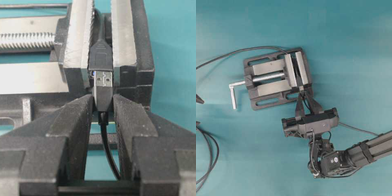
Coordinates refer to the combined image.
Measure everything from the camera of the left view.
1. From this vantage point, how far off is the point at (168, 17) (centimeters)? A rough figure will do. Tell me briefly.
The point at (168, 17) lies at roughly 36 centimeters from the camera.
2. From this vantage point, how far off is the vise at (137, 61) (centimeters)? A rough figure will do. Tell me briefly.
The vise at (137, 61) lies at roughly 21 centimeters from the camera.
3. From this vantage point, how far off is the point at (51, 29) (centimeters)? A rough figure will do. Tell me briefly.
The point at (51, 29) lies at roughly 30 centimeters from the camera.
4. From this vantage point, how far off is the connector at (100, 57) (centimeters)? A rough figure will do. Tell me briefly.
The connector at (100, 57) lies at roughly 21 centimeters from the camera.
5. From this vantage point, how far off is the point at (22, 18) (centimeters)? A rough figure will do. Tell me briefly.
The point at (22, 18) lies at roughly 31 centimeters from the camera.
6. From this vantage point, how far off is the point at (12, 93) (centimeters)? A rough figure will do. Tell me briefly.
The point at (12, 93) lies at roughly 23 centimeters from the camera.
